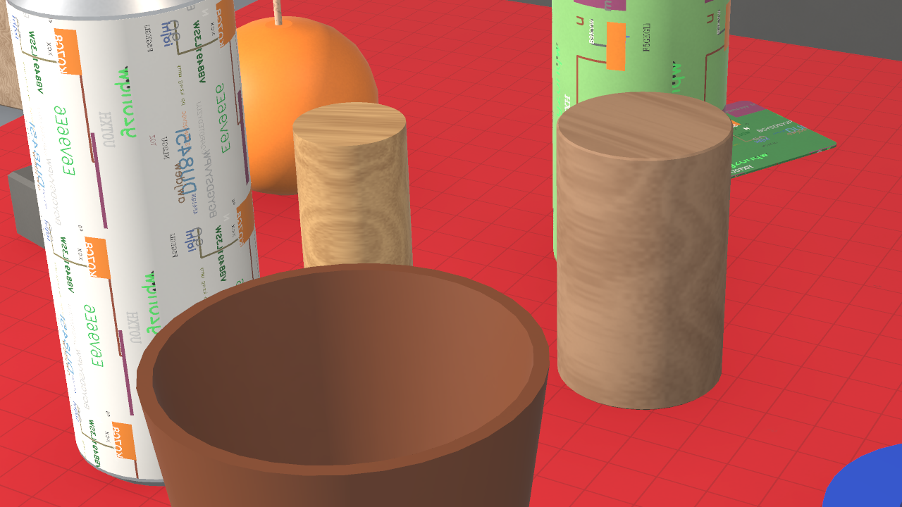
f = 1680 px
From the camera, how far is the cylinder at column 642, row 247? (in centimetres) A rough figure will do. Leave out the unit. 44
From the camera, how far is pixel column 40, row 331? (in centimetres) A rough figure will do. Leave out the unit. 51
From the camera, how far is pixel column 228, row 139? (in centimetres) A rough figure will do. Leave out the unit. 41
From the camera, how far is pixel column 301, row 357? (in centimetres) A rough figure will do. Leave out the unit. 35
